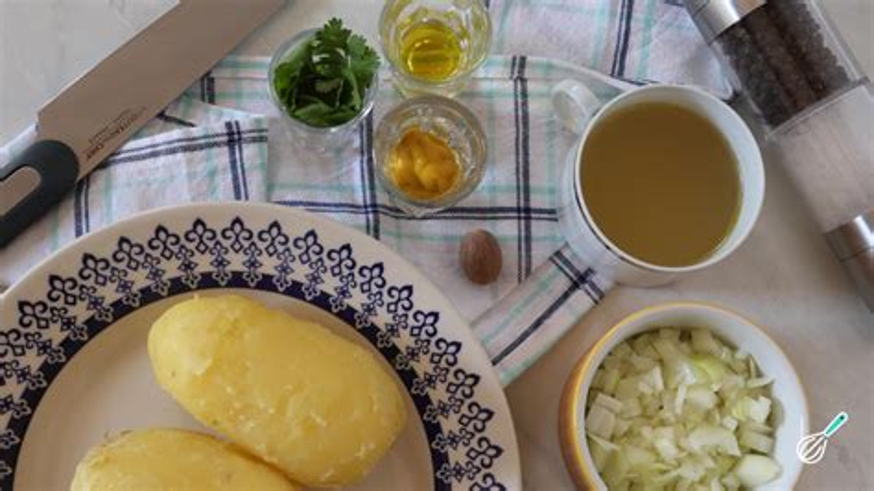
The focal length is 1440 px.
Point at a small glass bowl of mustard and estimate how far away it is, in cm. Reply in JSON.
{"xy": [430, 154], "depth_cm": 69.1}
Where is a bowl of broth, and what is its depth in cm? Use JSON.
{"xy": [661, 185], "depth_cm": 68.1}
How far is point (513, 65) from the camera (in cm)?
71.3
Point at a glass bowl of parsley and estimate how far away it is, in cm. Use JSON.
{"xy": [323, 83], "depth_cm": 68.6}
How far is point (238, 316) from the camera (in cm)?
62.4
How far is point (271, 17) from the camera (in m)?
0.713
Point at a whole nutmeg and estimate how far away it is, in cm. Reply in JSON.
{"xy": [480, 257], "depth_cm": 67.9}
